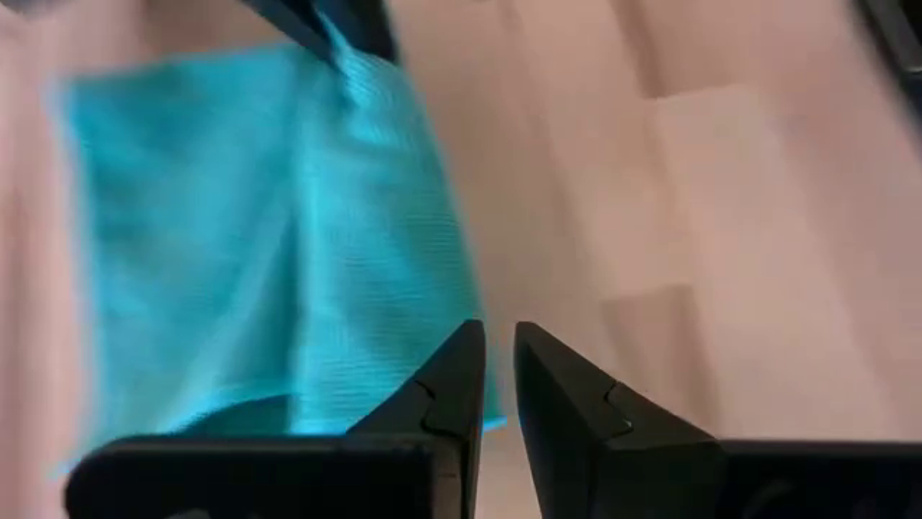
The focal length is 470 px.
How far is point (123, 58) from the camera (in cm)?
16.7
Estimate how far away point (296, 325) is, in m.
0.141
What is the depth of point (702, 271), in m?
0.157
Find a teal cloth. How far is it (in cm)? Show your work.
Location: (277, 261)
Edges: (85, 252), (460, 229)
Span in pixels = √((460 − 85)² + (252 − 229)²) = 376 px
Real span ≈ 12.1 cm
Distance from the camera = focal length × real span / span in pixels = 470 × 12.1 / 376 = 15.1 cm
